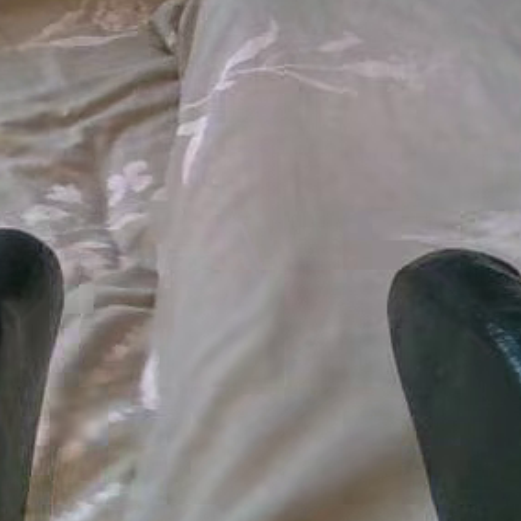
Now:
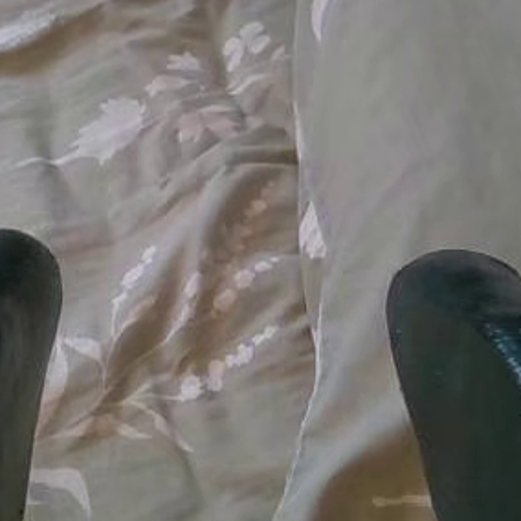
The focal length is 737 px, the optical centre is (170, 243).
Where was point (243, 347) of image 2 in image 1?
[83, 505]
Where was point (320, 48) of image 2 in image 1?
[190, 201]
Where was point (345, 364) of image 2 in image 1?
out of view
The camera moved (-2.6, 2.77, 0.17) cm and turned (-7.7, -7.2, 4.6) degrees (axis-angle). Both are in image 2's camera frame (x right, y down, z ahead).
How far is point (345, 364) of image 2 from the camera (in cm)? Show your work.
In image 1: out of view, so can't triangulate
Estimated depth ~ 28.4 cm
